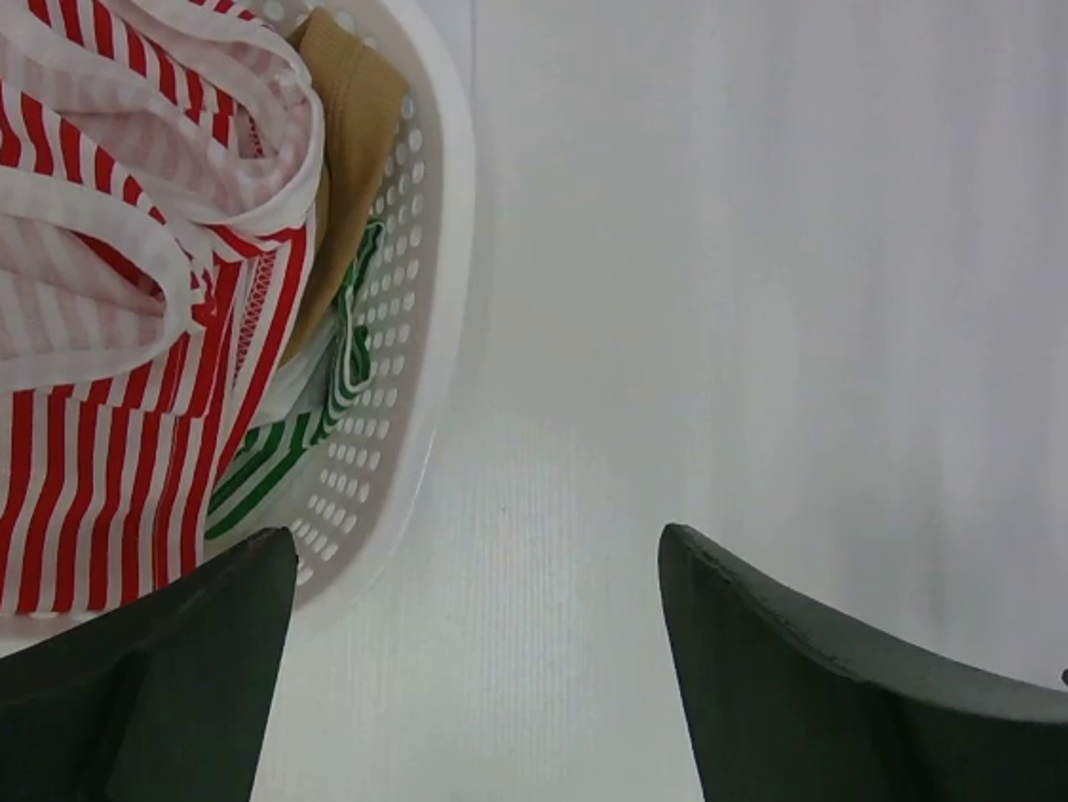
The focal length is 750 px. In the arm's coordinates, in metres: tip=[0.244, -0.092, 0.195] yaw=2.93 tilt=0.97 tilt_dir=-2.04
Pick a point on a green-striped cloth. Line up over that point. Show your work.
Green-striped cloth: at (272, 449)
Going straight down, the gripper lands at: (377, 523)
Error right in the picture ≈ -0.028 m
Error up in the picture ≈ 0.027 m
Picture right, in the arm's axes = (cos(yaw), sin(yaw)) = (cos(2.93), sin(2.93)) = (-0.978, 0.210)
Picture up, in the arm's axes = (-sin(yaw), cos(yaw)) = (-0.210, -0.978)
Move = error right × picture right + error up × picture up = -0.028 × (-0.978, 0.210) + 0.027 × (-0.210, -0.978) = (0.022, -0.032) m
Target = tip + move = (0.244, -0.092) + (0.022, -0.032) = (0.266, -0.124) m
Length of the move = √(0.022² + (-0.032)²) = 0.039 m
Lined up before moving (within 0.02 m)? 0.039 ≥ 0.02, so no
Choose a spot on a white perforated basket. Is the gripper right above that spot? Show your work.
White perforated basket: at (348, 496)
Going straight down, the gripper lands at: (377, 523)
Error right in the picture ≈ -0.005 m
Error up in the picture ≈ 0.008 m
Picture right, in the arm's axes = (cos(yaw), sin(yaw)) = (cos(2.93), sin(2.93)) = (-0.978, 0.210)
Picture up, in the arm's axes = (-sin(yaw), cos(yaw)) = (-0.210, -0.978)
Move = error right × picture right + error up × picture up = -0.005 × (-0.978, 0.210) + 0.008 × (-0.210, -0.978) = (0.003, -0.009) m
Target = tip + move = (0.244, -0.092) + (0.003, -0.009) = (0.247, -0.101) m
Length of the move = √(0.003² + (-0.009)²) = 0.009 m
Lined up (within 0.02 m)? 0.009 < 0.02, so yes
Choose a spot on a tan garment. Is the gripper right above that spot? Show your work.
Tan garment: at (360, 88)
Going straight down, the gripper lands at: (377, 523)
Error right in the picture ≈ -0.006 m
Error up in the picture ≈ 0.145 m
Picture right, in the arm's axes = (cos(yaw), sin(yaw)) = (cos(2.93), sin(2.93)) = (-0.978, 0.210)
Picture up, in the arm's axes = (-sin(yaw), cos(yaw)) = (-0.210, -0.978)
Move = error right × picture right + error up × picture up = -0.006 × (-0.978, 0.210) + 0.145 × (-0.210, -0.978) = (-0.025, -0.143) m
Target = tip + move = (0.244, -0.092) + (-0.025, -0.143) = (0.219, -0.235) m
Length of the move = √((-0.025)² + (-0.143)²) = 0.145 m
Lined up (within 0.02 m)? 0.145 ≥ 0.02, so no
